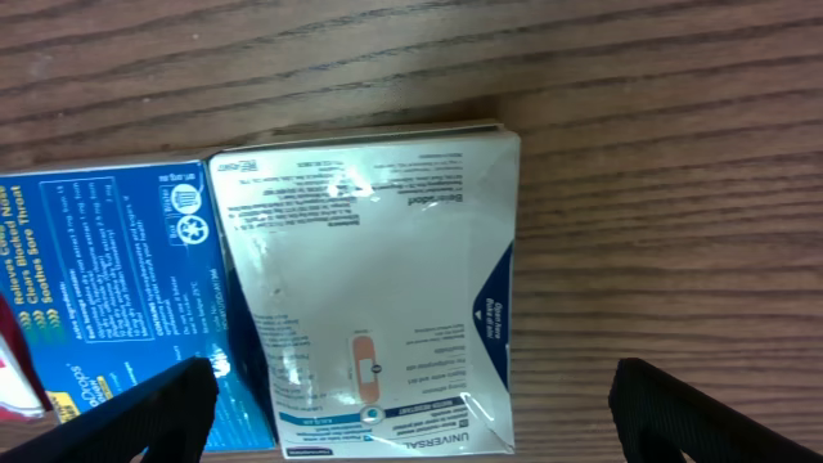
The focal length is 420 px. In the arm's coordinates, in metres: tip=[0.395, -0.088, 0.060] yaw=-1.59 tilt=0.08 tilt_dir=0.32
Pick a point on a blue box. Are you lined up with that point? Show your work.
Blue box: pixel (116, 287)
Spot straight below the gripper: (410, 311)
Gap right in the image ≈ -0.094 m
Gap up in the image ≈ 0.002 m
Image right, in the arm's axes = (cos(yaw), sin(yaw)) = (cos(-1.59), sin(-1.59)) = (-0.019, -1.000)
Image up, in the arm's axes = (-sin(yaw), cos(yaw)) = (1.000, -0.019)
Move = gap right × image right + gap up × image up = -0.094 × (-0.019, -1.000) + 0.002 × (1.000, -0.019) = (0.004, 0.094) m
New position = tip + move = (0.395, -0.088) + (0.004, 0.094) = (0.399, 0.006) m
Distance to move = √(0.004² + 0.094²) = 0.094 m
Lined up (within 0.02 m)? 0.094 ≥ 0.02, so no
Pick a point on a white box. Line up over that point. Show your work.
White box: pixel (367, 216)
Spot straight below the gripper: (410, 311)
Gap right in the image ≈ -0.012 m
Gap up in the image ≈ 0.030 m
Image right, in the arm's axes = (cos(yaw), sin(yaw)) = (cos(-1.59), sin(-1.59)) = (-0.019, -1.000)
Image up, in the arm's axes = (-sin(yaw), cos(yaw)) = (1.000, -0.019)
Move = gap right × image right + gap up × image up = -0.012 × (-0.019, -1.000) + 0.030 × (1.000, -0.019) = (0.030, 0.011) m
New position = tip + move = (0.395, -0.088) + (0.030, 0.011) = (0.425, -0.077) m
Distance to move = √(0.030² + 0.011²) = 0.032 m
Lined up to begin with (within 0.02 m)? 0.032 ≥ 0.02, so no
